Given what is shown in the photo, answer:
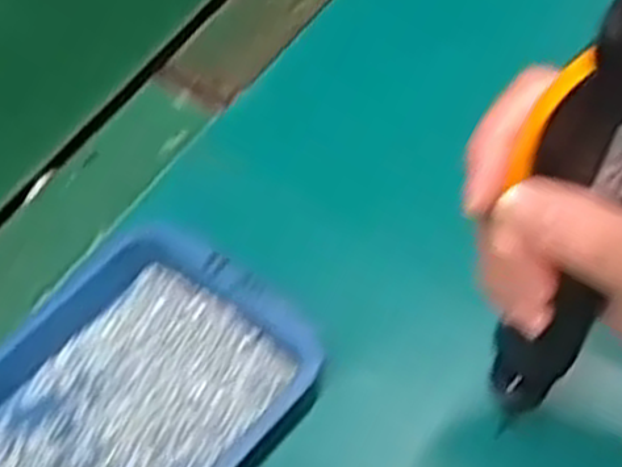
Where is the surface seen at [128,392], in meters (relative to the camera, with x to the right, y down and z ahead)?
(-0.081, 0.071, 0.470)

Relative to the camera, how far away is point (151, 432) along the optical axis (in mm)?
457

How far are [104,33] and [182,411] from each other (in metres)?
0.257

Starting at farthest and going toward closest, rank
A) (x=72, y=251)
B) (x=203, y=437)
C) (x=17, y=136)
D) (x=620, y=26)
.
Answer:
(x=17, y=136) → (x=72, y=251) → (x=203, y=437) → (x=620, y=26)

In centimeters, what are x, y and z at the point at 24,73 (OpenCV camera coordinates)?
(-16.0, -9.0, 60.7)

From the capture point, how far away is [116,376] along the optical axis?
0.475m

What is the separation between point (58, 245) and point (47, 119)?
0.118m

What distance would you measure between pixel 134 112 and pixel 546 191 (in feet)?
1.031

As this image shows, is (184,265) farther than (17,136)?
No

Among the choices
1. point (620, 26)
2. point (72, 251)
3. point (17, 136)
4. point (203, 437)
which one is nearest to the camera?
point (620, 26)

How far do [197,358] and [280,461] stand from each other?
60 mm

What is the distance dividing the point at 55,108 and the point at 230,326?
0.211 metres

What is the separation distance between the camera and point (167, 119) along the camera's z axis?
21.89 inches

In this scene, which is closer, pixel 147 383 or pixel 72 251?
pixel 147 383

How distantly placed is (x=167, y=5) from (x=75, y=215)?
159 mm

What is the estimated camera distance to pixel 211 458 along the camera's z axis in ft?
1.463

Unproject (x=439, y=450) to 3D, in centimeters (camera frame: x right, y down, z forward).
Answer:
(5.8, 9.8, 45.7)

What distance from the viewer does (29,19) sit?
1.978ft

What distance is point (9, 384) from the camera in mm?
484

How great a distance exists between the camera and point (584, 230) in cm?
28.5

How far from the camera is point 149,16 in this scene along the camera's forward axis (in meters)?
0.624

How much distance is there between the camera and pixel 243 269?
1.577 ft

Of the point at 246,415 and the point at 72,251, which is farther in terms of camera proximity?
the point at 72,251
